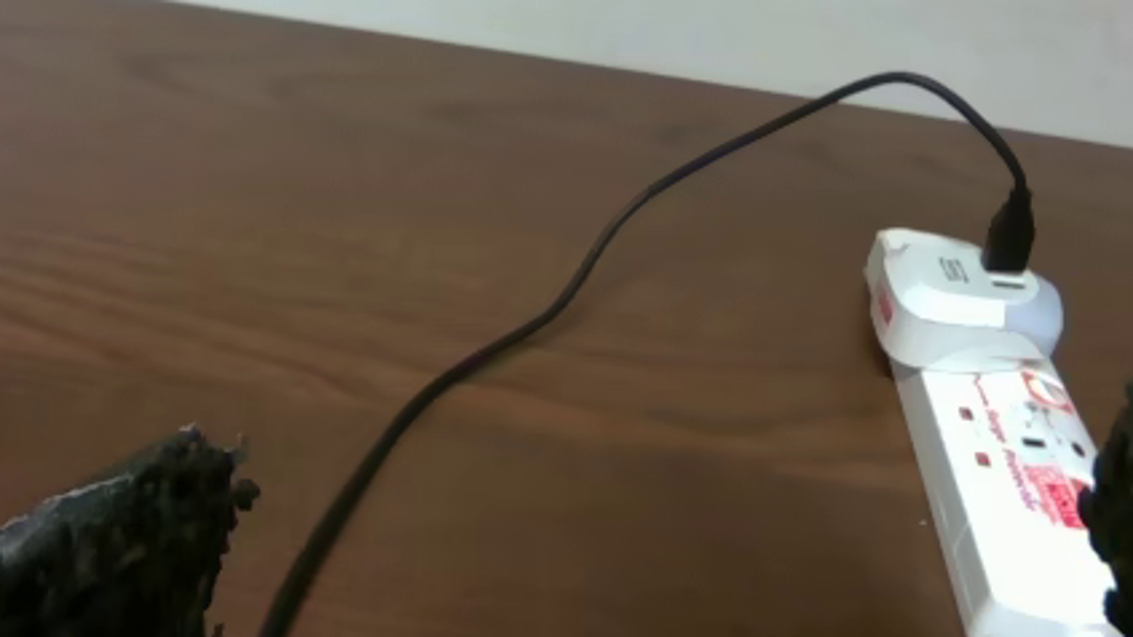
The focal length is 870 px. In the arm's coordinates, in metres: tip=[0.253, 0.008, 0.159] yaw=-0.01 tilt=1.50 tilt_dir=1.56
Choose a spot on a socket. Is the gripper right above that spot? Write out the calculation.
Socket: at (1011, 501)
Spot straight below the gripper: below the picture
Gap right in the picture ≈ 0.138 m
Gap up in the picture ≈ 0.137 m
Picture right, in the arm's axes = (cos(yaw), sin(yaw)) = (cos(-0.01), sin(-0.01)) = (1.000, -0.010)
Picture up, in the arm's axes = (-sin(yaw), cos(yaw)) = (0.010, 1.000)
Move = gap right × picture right + gap up × picture up = 0.138 × (1.000, -0.010) + 0.137 × (0.010, 1.000) = (0.139, 0.136) m
Target = tip + move = (0.253, 0.008) + (0.139, 0.136) = (0.392, 0.144) m
Distance to move = √(0.139² + 0.136²) = 0.194 m
Lined up (within 0.02 m)? 0.194 ≥ 0.02, so no
